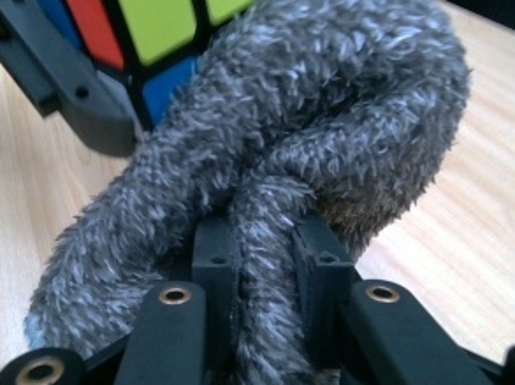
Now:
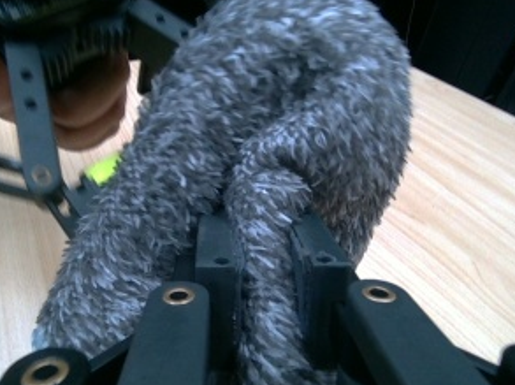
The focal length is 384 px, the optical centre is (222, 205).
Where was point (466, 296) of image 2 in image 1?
[496, 246]
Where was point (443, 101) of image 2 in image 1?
[478, 36]
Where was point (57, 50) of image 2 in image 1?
out of view
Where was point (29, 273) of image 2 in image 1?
[17, 222]
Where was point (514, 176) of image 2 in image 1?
out of view
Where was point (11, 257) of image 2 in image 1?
out of view
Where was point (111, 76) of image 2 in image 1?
out of view
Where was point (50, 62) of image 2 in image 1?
out of view
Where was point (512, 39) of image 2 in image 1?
out of view
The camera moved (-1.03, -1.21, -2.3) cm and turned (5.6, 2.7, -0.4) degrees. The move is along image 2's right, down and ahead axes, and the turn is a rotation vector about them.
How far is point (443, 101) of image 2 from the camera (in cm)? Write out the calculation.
In image 1: (478, 36)
Lens distortion: small
Corrected for the turn = (478, 36) rotated by (-5.6, -2.7, 0.4) degrees = (445, 85)
Parallax in y = 85 − 101 = -16 px
Pixels from centre = 85 − 205 = -120 px
Depth = (focal length × move down − pixels from centre × move ahead) / parallax = (384 × (-1.21) − (-120) × (-2.3)) / (-16) = (-464.64 − 276) / (-16) = -740.64 / (-16) = 46.3 cm
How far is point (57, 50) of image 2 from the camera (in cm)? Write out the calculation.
In image 1: out of view, so can't triangulate
Depth ≈ 12.6 cm
